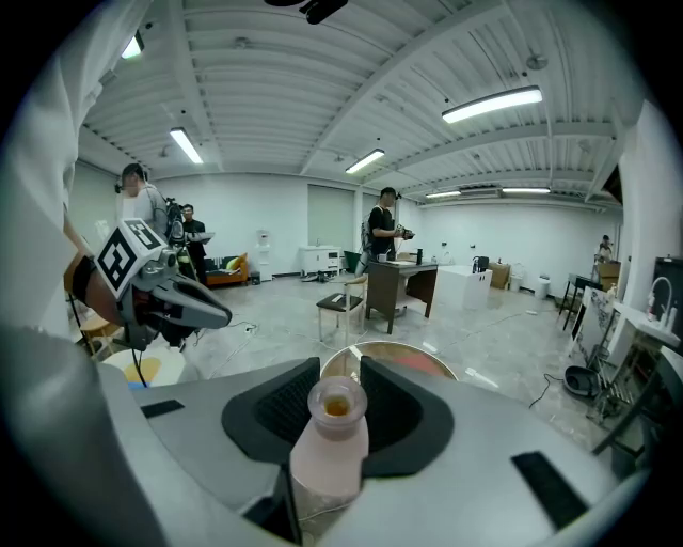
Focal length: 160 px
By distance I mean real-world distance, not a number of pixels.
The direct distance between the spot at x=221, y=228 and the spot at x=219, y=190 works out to 94.4cm.
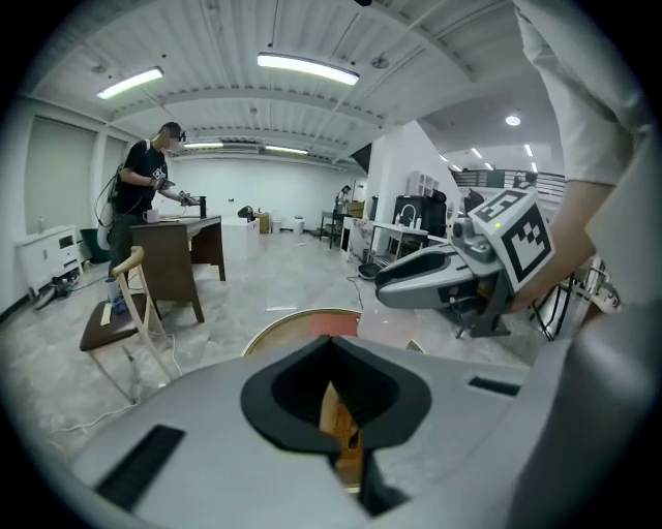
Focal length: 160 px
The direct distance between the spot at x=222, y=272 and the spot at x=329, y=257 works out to 199.9cm.
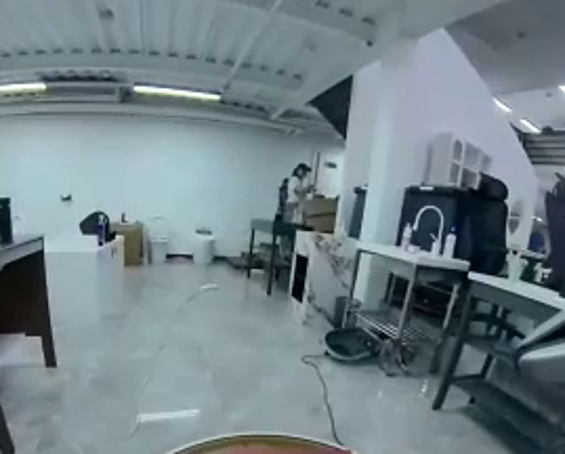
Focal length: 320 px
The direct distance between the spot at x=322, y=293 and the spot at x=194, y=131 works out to 452.0cm.
